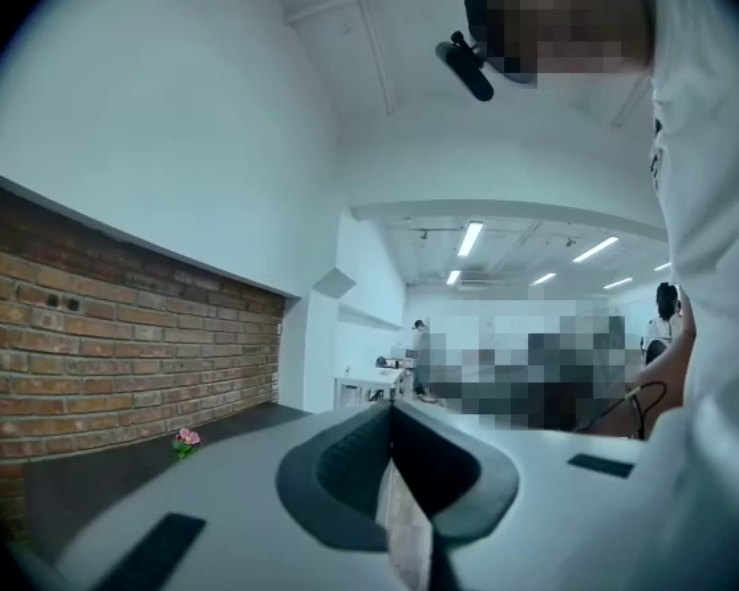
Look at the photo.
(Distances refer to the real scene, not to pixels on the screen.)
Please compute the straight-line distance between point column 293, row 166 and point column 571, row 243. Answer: 4.23 meters
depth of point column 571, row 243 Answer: Close to 2.49 meters.
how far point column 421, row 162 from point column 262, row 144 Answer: The distance is about 1.09 meters.
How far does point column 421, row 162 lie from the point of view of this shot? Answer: 1.34 meters.
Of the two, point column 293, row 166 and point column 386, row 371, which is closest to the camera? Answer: Point column 293, row 166, it seems.
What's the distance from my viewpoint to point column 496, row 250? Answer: Point column 496, row 250 sits about 3.73 meters away.
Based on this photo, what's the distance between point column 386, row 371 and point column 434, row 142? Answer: Approximately 2.45 meters.
